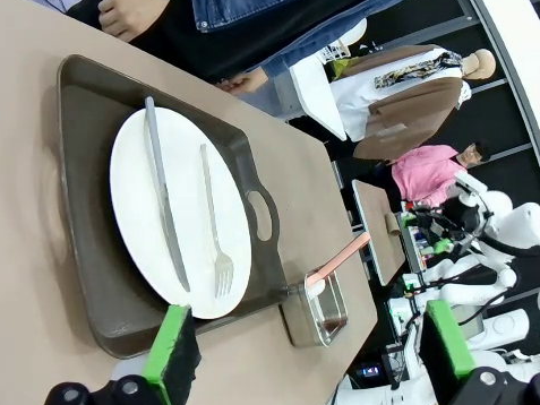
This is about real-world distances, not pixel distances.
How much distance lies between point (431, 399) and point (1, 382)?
1055mm

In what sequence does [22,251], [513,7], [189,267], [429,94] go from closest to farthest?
1. [22,251]
2. [189,267]
3. [429,94]
4. [513,7]

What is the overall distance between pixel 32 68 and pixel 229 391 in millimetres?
412

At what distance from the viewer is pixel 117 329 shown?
1.121ft

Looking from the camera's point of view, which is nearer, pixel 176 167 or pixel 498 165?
pixel 176 167

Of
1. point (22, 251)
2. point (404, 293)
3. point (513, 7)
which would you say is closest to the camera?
point (22, 251)

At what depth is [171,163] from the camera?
47.8 cm

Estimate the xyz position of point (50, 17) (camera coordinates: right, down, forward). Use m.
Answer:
(-0.238, -0.194, 0.365)

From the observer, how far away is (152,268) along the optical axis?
387mm

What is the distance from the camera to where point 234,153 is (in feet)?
2.19

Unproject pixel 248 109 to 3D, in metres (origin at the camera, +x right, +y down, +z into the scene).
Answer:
(-0.044, -0.183, 0.792)

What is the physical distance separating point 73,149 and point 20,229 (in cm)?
10.1

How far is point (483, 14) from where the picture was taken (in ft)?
13.33

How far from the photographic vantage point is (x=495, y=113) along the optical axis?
4.37 metres

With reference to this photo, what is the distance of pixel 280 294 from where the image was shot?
2.036ft

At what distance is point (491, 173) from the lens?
4423 millimetres

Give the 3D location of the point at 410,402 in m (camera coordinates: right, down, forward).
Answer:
(0.371, 0.545, 0.980)

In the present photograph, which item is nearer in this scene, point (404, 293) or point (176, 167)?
point (176, 167)

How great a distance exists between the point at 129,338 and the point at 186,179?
0.716 ft

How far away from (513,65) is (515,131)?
83.5cm

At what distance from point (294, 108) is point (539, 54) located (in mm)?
3996

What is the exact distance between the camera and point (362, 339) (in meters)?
1.00

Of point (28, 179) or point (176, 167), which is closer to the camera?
point (28, 179)
